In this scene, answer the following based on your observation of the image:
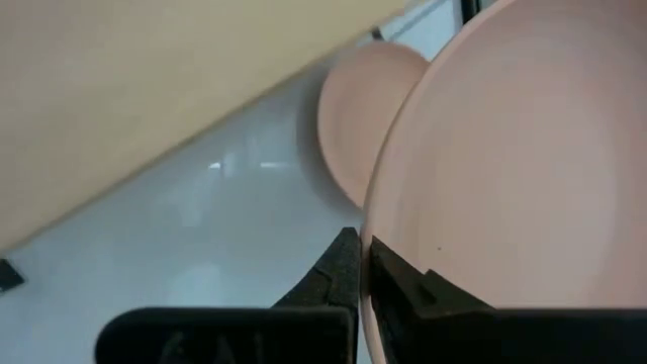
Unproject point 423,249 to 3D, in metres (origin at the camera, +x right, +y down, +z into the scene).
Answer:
(0.036, 0.024, 0.120)

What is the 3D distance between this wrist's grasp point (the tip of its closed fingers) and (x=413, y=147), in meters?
0.037

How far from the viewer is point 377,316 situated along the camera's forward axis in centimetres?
8.5

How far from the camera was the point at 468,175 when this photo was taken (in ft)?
0.403

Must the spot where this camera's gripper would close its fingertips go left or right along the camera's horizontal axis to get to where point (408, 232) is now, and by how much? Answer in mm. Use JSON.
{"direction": "right", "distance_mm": 19}

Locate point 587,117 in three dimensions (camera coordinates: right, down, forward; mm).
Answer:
(108, -27, 133)

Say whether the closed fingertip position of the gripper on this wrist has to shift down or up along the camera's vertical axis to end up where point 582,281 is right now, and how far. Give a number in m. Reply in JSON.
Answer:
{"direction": "down", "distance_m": 0.025}

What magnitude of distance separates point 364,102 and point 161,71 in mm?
262

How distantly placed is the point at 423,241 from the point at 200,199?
20.8 cm

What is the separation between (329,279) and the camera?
70mm

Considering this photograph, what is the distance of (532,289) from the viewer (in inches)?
5.40

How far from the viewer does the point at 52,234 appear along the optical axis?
224 mm

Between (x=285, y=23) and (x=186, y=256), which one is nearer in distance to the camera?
(x=285, y=23)

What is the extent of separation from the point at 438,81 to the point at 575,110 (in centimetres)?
6.9

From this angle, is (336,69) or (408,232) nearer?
(408,232)

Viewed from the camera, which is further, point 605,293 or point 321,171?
point 321,171

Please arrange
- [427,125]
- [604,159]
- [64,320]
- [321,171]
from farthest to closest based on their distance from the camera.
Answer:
1. [321,171]
2. [64,320]
3. [604,159]
4. [427,125]

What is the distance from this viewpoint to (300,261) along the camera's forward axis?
0.311 metres

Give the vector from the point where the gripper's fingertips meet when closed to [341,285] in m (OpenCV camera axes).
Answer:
(-0.007, 0.002, -0.042)

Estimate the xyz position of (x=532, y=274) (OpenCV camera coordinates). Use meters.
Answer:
(0.088, 0.038, 0.137)

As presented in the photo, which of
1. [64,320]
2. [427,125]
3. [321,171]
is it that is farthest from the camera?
[321,171]

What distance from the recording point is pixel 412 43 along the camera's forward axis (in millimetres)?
408

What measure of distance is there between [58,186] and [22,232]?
0.017m

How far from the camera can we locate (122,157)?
4.77 inches

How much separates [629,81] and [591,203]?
0.052 metres

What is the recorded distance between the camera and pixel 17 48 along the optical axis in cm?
10.9

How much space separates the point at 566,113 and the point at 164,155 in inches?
6.41
